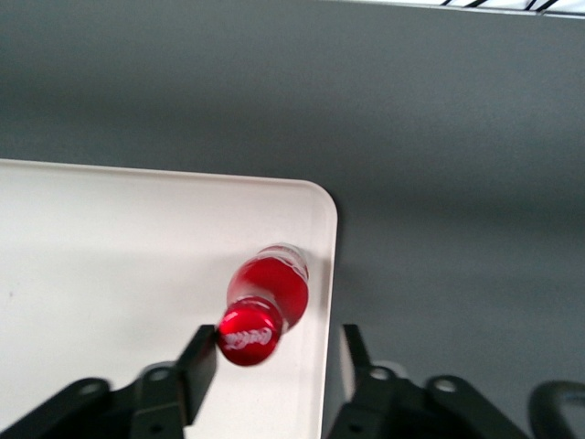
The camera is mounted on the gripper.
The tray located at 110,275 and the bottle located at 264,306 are 24.8cm apart.
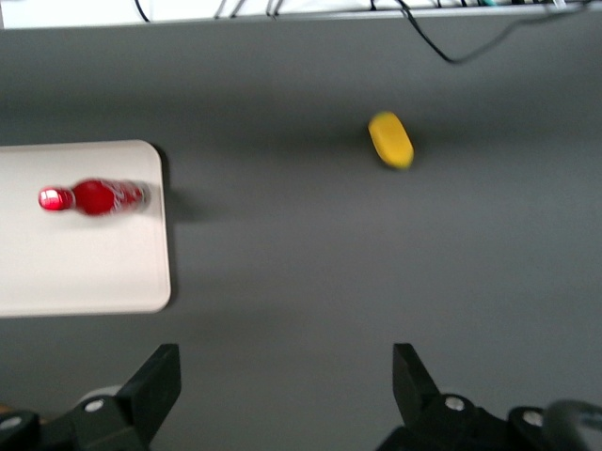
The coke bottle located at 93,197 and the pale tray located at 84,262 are 19.5cm apart.
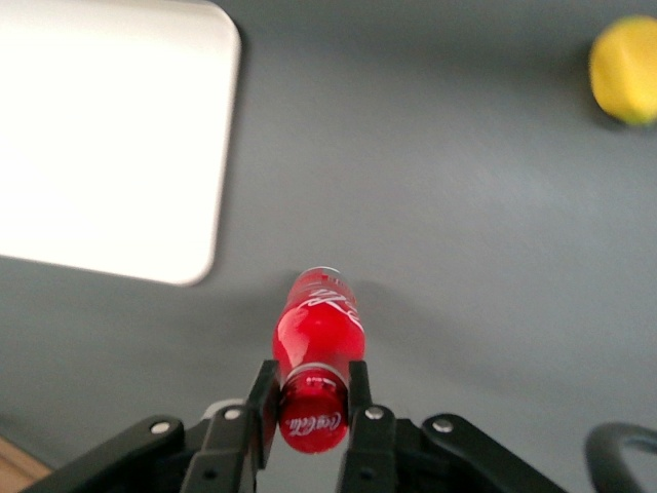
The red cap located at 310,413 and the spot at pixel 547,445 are 36.0cm apart.
